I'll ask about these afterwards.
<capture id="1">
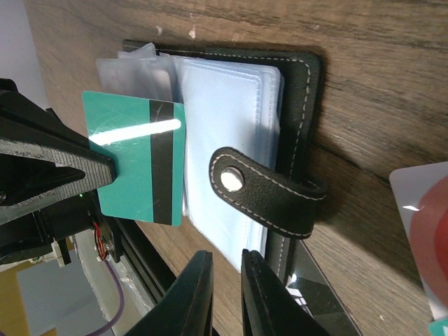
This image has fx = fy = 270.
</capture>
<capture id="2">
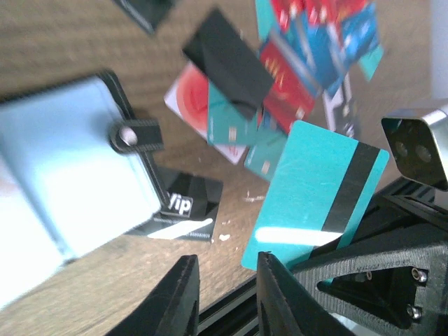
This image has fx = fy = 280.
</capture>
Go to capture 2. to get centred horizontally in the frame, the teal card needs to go left.
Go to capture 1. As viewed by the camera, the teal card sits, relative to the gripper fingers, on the left.
